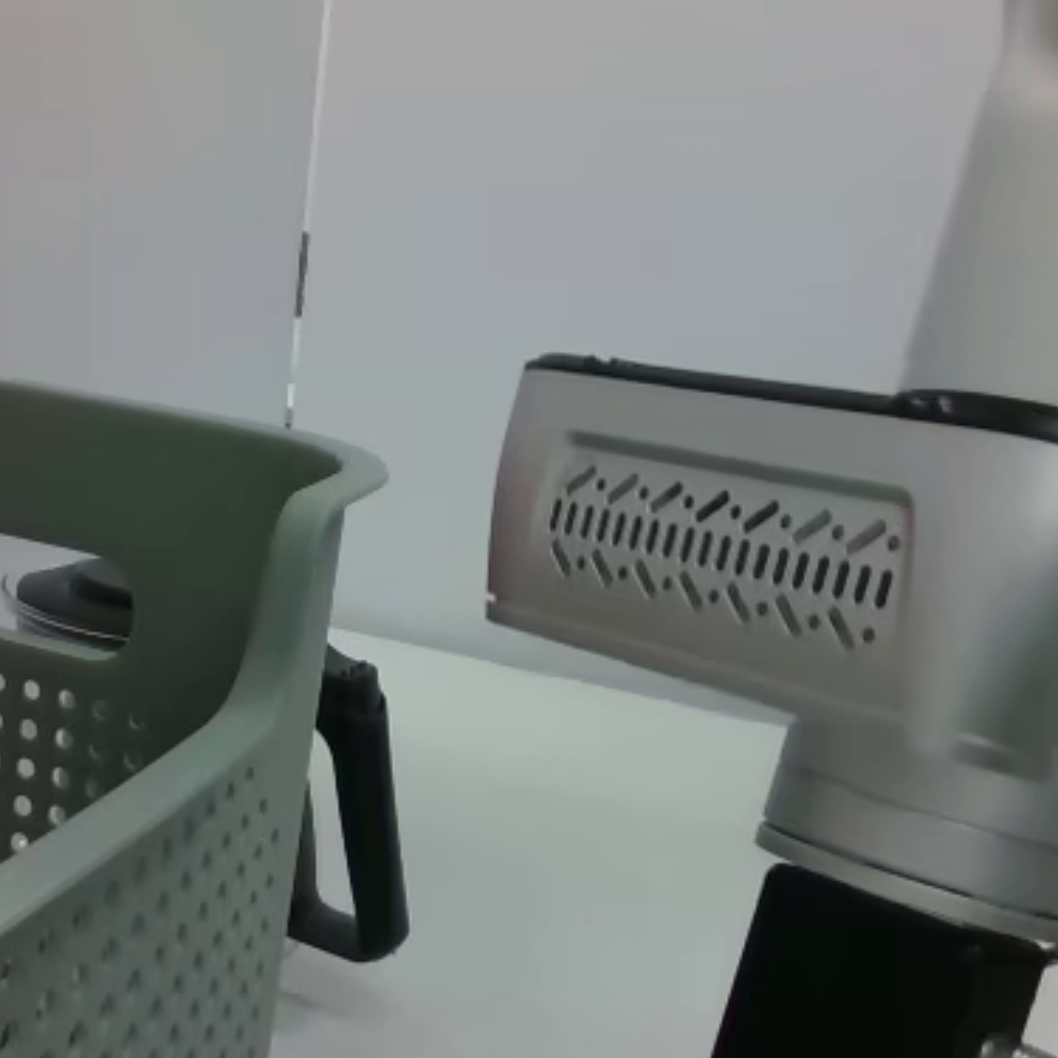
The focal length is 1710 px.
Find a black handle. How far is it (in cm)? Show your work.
Location: (365, 932)
Opposite edges: (344, 956), (381, 691)
Apparent span = √((381 - 344)² + (956 - 691)²) = 268 px
Real span ≈ 8.4 cm
Depth = focal length × real span / apparent span = 1710 × 8.4 / 268 = 53.6 cm
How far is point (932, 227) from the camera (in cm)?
81.0
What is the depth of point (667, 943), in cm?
60.9
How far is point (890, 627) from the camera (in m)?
0.253
